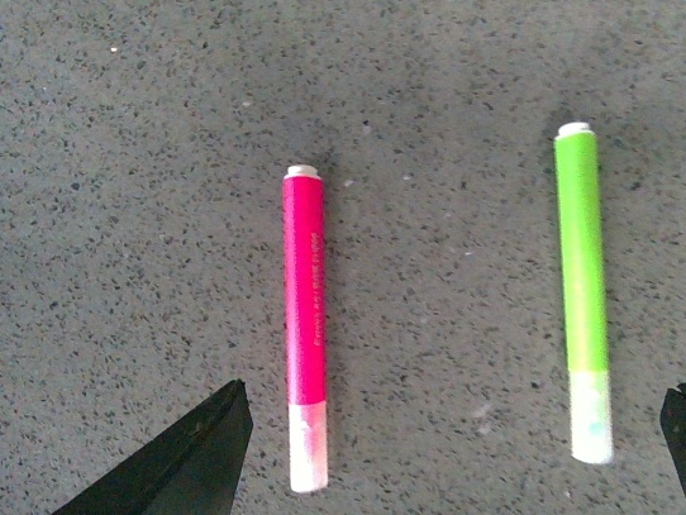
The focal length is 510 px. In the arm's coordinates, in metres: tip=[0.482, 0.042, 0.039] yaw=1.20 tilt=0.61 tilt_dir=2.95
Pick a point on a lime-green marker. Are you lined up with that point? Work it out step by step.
Lime-green marker: pixel (575, 144)
Going straight down, the gripper lands at: (455, 360)
Gap right in the picture ≈ 0.045 m
Gap up in the picture ≈ 0.084 m
Picture right, in the arm's axes = (cos(yaw), sin(yaw)) = (cos(1.20), sin(1.20)) = (0.362, 0.932)
Picture up, in the arm's axes = (-sin(yaw), cos(yaw)) = (-0.932, 0.362)
Move = gap right * picture right + gap up * picture up = 0.045 * (0.362, 0.932) + 0.084 * (-0.932, 0.362) = (-0.062, 0.072) m
Target = tip + move = (0.482, 0.042) + (-0.062, 0.072) = (0.420, 0.114) m
Distance to move = sqrt((-0.062)^2 + 0.072^2) = 0.095 m
Lined up (within 0.02 m)? 0.095 >= 0.02, so no
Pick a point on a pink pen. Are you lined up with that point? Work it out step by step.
Pink pen: pixel (301, 182)
Going straight down, the gripper lands at: (455, 360)
Gap right in the picture ≈ -0.062 m
Gap up in the picture ≈ 0.070 m
Picture right, in the arm's axes = (cos(yaw), sin(yaw)) = (cos(1.20), sin(1.20)) = (0.362, 0.932)
Picture up, in the arm's axes = (-sin(yaw), cos(yaw)) = (-0.932, 0.362)
Move = gap right * picture right + gap up * picture up = -0.062 * (0.362, 0.932) + 0.070 * (-0.932, 0.362) = (-0.088, -0.032) m
Target = tip + move = (0.482, 0.042) + (-0.088, -0.032) = (0.394, 0.010) m
Distance to move = sqrt((-0.088)^2 + (-0.032)^2) = 0.094 m
Lined up (within 0.02 m)? 0.094 >= 0.02, so no
